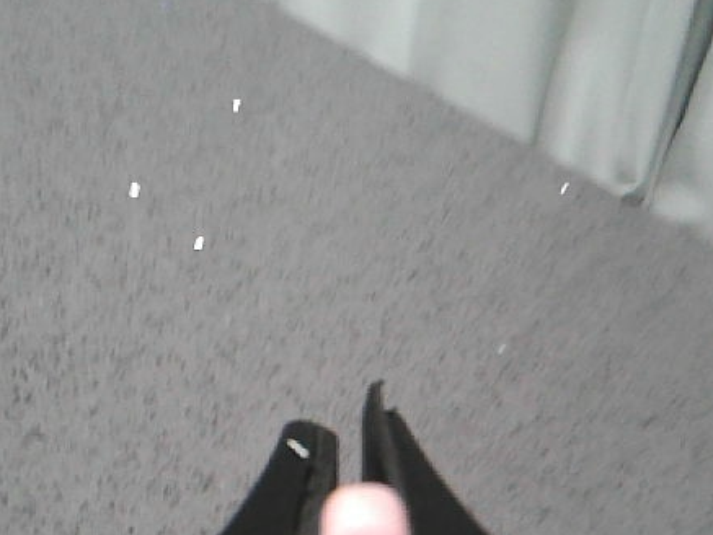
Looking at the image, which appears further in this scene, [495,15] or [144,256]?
[495,15]

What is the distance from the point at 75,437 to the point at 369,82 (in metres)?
0.376

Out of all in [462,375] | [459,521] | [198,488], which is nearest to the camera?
[459,521]

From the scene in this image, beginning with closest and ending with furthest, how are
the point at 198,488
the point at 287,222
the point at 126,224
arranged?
the point at 198,488, the point at 126,224, the point at 287,222

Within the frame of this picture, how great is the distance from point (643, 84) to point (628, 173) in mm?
66

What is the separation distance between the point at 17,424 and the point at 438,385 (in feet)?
0.653

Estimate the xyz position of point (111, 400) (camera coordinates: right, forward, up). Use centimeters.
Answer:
(-11.1, 36.1, -6.0)

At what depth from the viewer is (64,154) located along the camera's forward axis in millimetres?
484

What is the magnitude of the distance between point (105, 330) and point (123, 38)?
294mm

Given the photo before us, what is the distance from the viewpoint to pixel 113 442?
1.134ft

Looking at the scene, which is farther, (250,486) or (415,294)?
(415,294)

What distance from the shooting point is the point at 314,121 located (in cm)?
56.8

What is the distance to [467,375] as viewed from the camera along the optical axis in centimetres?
42.0

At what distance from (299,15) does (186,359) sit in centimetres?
38.8

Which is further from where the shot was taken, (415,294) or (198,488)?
(415,294)

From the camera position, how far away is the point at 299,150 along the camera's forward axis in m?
0.538

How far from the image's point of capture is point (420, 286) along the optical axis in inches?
18.24

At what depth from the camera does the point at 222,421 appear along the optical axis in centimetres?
36.6

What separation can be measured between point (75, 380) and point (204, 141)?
8.28 inches

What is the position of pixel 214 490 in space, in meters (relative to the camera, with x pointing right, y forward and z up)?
(-0.060, 0.340, -0.094)

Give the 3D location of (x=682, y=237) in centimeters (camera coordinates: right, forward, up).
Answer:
(22.1, 55.5, 2.1)

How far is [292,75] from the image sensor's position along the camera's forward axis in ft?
1.987

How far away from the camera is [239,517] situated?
0.087 m
